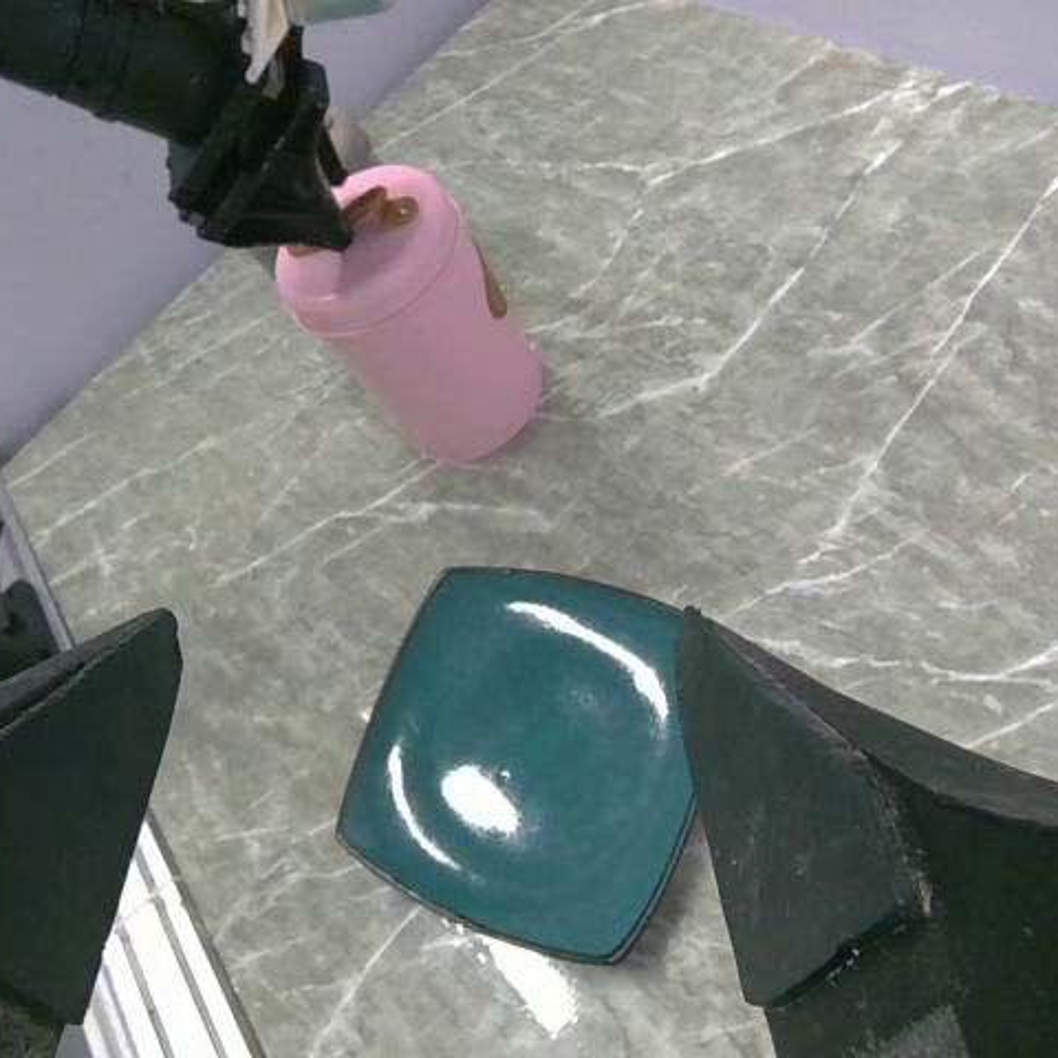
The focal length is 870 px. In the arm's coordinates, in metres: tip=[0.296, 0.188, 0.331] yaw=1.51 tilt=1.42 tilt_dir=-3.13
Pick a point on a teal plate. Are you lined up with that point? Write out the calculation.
Teal plate: at (525, 750)
Going straight down, the gripper lands at: (731, 880)
Offset right in the picture ≈ -0.093 m
Offset up in the picture ≈ 0.067 m
Picture right, in the arm's axes = (cos(yaw), sin(yaw)) = (cos(1.51), sin(1.51)) = (0.061, 0.998)
Picture up, in the arm's axes = (-sin(yaw), cos(yaw)) = (-0.998, 0.061)
Move = offset right × picture right + offset up × picture up = -0.093 × (0.061, 0.998) + 0.067 × (-0.998, 0.061) = (-0.073, -0.089) m
Target = tip + move = (0.296, 0.188) + (-0.073, -0.089) = (0.223, 0.099) m
Distance to move = √((-0.073)² + (-0.089)²) = 0.115 m
Lined up (within 0.02 m)? 0.115 ≥ 0.02, so no
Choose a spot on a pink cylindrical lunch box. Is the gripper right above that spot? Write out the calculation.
Pink cylindrical lunch box: at (426, 331)
Going straight down, the gripper lands at: (731, 880)
Offset right in the picture ≈ -0.103 m
Offset up in the picture ≈ 0.274 m
Picture right, in the arm's axes = (cos(yaw), sin(yaw)) = (cos(1.51), sin(1.51)) = (0.061, 0.998)
Picture up, in the arm's axes = (-sin(yaw), cos(yaw)) = (-0.998, 0.061)
Move = offset right × picture right + offset up × picture up = -0.103 × (0.061, 0.998) + 0.274 × (-0.998, 0.061) = (-0.280, -0.086) m
Target = tip + move = (0.296, 0.188) + (-0.280, -0.086) = (0.016, 0.102) m
Distance to move = √((-0.280)² + (-0.086)²) = 0.293 m
Lined up (within 0.02 m)? 0.293 ≥ 0.02, so no
